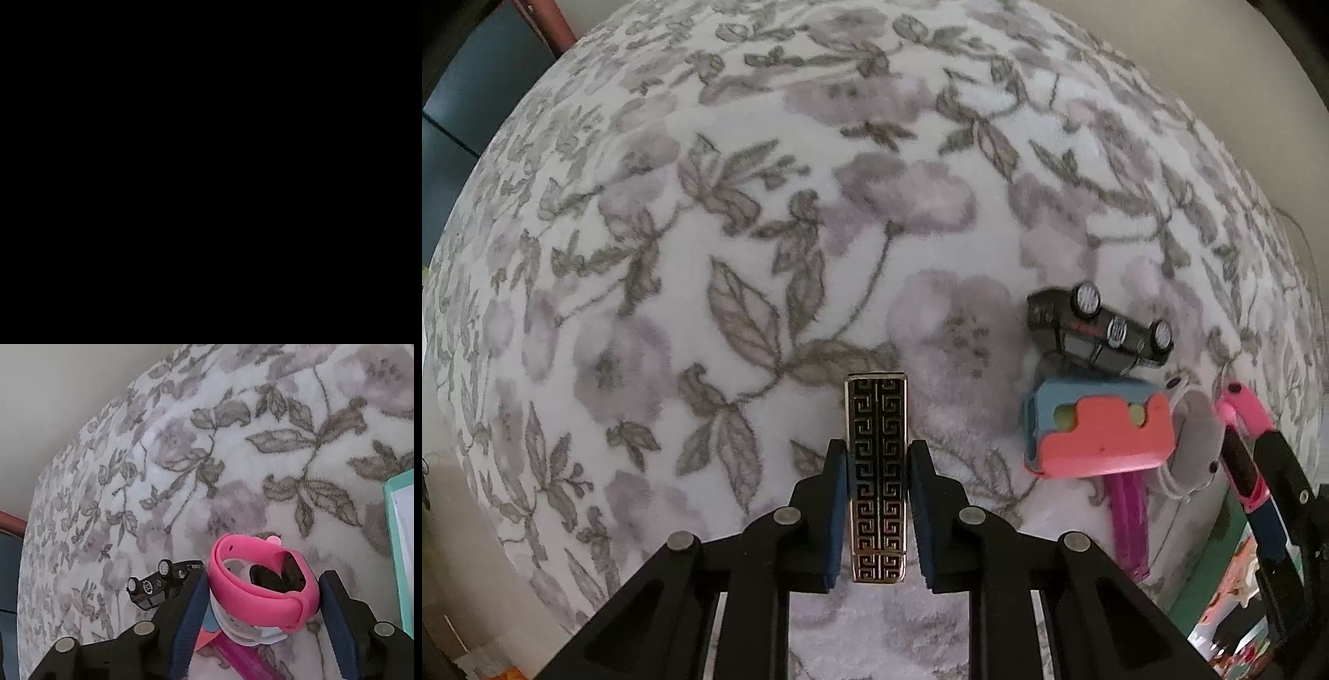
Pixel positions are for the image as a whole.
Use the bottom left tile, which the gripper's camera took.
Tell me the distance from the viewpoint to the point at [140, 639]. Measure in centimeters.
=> About 7.4 centimeters.
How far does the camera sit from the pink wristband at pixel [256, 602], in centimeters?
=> About 10.5 centimeters.
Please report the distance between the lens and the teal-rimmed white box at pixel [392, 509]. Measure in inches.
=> About 4.3 inches.
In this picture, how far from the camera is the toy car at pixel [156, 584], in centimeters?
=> About 20.3 centimeters.
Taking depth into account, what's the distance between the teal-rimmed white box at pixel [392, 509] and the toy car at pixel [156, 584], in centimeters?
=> About 16.5 centimeters.
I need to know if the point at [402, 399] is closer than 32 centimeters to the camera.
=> Yes.
